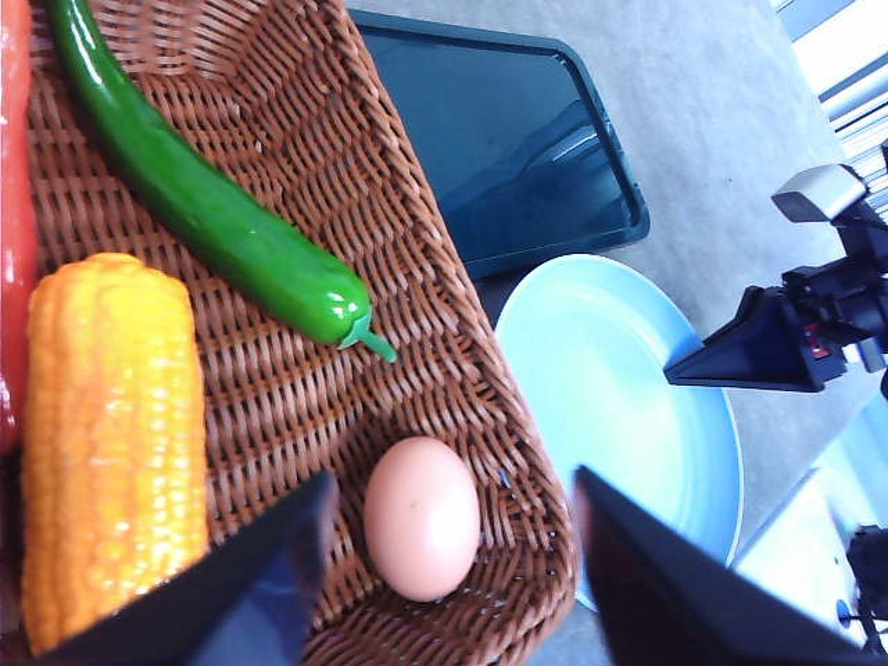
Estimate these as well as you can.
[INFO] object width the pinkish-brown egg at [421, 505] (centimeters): 4
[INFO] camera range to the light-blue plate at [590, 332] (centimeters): 39
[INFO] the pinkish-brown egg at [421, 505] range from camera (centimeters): 23
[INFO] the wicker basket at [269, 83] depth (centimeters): 28
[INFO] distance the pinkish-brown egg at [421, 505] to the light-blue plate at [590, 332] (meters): 0.20
